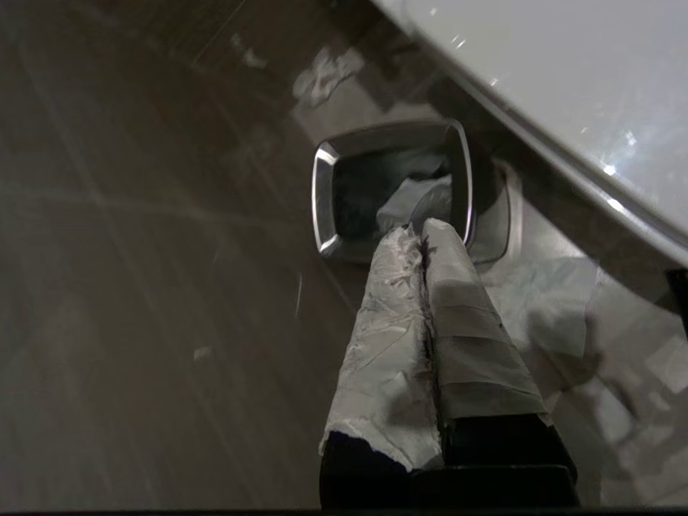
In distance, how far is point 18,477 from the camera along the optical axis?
245 mm

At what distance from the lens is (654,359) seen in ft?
2.208

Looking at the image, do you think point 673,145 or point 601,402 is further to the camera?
point 601,402

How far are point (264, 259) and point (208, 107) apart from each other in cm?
30.7

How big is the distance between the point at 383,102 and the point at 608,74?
603 millimetres

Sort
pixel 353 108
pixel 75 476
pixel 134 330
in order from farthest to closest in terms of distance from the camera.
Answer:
pixel 353 108 > pixel 134 330 > pixel 75 476

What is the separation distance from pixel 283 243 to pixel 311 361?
182mm

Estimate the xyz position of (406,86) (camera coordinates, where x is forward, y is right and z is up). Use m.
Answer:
(0.886, 0.122, 0.329)

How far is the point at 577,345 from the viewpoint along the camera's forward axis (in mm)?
728

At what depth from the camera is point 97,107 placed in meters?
0.512

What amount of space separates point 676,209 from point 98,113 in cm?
54.6

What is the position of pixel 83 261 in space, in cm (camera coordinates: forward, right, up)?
(36.6, -19.9, -0.3)

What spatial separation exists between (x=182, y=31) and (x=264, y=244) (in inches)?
16.06

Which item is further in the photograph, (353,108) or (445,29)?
(353,108)

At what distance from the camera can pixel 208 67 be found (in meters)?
0.830

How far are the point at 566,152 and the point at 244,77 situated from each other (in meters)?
0.691

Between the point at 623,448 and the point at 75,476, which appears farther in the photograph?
the point at 623,448

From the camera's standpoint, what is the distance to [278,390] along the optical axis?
430 millimetres

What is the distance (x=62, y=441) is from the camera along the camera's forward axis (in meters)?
0.271

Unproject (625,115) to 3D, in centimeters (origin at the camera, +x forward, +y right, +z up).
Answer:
(33.5, 21.2, 10.7)

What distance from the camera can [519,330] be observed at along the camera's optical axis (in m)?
0.766

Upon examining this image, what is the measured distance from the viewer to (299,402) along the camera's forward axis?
44.1 centimetres

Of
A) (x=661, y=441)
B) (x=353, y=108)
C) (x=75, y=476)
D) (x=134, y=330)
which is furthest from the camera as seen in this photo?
(x=353, y=108)
